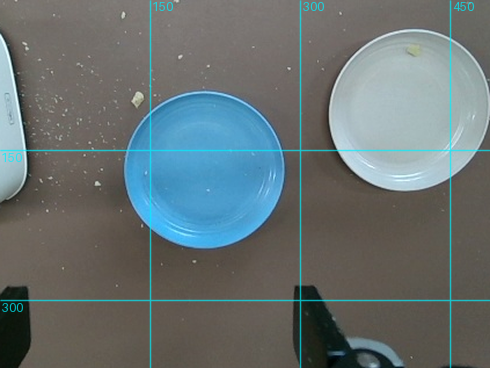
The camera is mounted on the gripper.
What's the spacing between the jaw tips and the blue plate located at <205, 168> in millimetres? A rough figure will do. about 408mm
